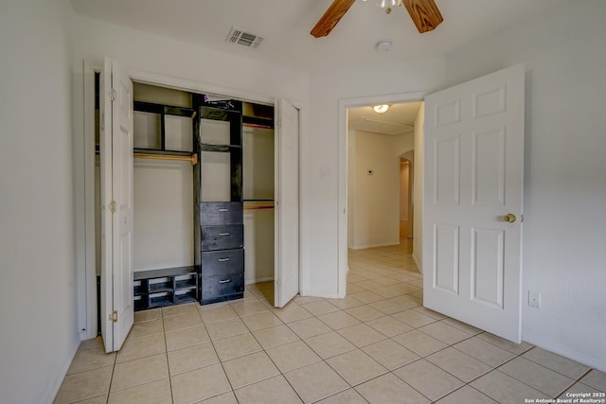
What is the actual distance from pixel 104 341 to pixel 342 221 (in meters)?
2.33

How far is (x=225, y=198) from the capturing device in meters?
3.45

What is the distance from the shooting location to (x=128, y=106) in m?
2.34

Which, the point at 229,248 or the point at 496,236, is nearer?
the point at 496,236

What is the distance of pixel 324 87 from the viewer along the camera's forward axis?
316 centimetres

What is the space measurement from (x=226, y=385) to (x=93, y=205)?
1714 millimetres

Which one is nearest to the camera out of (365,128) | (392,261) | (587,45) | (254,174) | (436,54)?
(587,45)

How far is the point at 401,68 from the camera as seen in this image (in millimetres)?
2918

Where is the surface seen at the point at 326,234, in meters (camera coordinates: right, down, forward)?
(0.26, 0.37, 3.17)

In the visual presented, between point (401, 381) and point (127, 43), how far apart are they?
3309 mm

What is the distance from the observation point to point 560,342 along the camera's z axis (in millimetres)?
2049

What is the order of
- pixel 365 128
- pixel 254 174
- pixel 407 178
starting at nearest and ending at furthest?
pixel 254 174, pixel 365 128, pixel 407 178

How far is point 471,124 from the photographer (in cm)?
243

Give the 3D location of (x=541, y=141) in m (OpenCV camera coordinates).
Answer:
(1.83, -0.47, 2.14)

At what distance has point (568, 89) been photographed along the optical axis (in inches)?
79.0

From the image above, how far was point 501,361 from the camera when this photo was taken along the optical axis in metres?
1.95

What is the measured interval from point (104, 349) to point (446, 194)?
312cm

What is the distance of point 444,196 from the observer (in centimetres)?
265

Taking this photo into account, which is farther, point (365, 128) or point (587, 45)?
point (365, 128)

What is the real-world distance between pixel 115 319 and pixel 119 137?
1343 mm

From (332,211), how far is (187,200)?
66.8 inches

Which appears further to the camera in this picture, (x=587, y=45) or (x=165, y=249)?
(x=165, y=249)

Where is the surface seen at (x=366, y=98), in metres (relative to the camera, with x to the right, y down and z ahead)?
(0.70, -1.12, 3.03)
